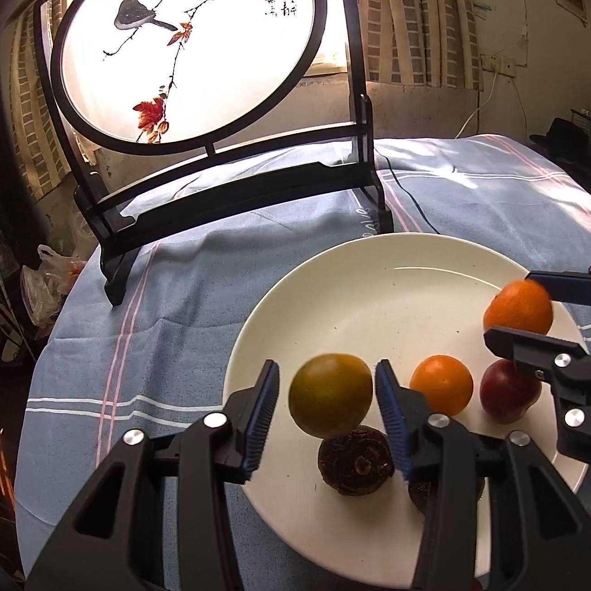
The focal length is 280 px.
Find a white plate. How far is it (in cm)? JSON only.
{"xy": [402, 298], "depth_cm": 22.2}
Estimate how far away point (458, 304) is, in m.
0.211
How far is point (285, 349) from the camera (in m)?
0.194
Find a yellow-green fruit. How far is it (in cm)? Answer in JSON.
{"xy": [331, 390], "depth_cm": 10.3}
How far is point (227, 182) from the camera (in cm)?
28.8
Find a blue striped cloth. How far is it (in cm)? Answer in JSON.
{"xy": [144, 364], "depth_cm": 19.3}
